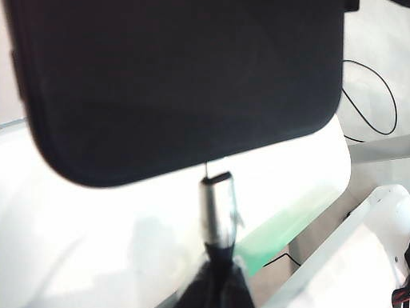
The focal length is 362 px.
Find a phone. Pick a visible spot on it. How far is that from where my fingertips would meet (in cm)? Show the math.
Where the fingertips would meet: at (219, 274), depth: about 9.5 cm
Phone: at (177, 47), depth: about 7.6 cm
Ahead = object depth - fingertip depth = 7.6 - 9.5 = -1.9 cm
Right of the fingertips: about -0.7 cm
Down from the fingertips: about -5.5 cm
Total distance = sqrt(ahead^2 + right^2 + down^2) = sqrt((-1.9)^2 + (-0.7)^2 + (-5.5)^2) = 5.9 cm
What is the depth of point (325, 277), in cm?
29.9
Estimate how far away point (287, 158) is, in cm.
39.7
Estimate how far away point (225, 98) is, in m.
0.09
